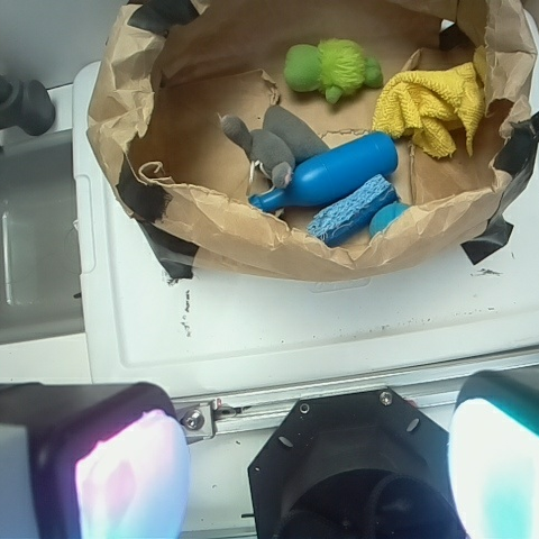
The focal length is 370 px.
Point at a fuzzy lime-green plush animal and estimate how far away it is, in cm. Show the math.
Position in the image: (334, 67)
Opposite edges: (327, 41), (337, 102)
Size in the image = √((337 − 327)² + (102 − 41)²) = 62 px
Actual size ≈ 4.5 cm
Depth = focal length × actual size / size in the image = 370 × 4.5 / 62 = 26.9 cm
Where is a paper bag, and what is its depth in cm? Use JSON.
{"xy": [136, 129], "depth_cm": 19.3}
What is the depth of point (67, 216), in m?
0.345
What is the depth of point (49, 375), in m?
0.307
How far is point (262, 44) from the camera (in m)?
0.297
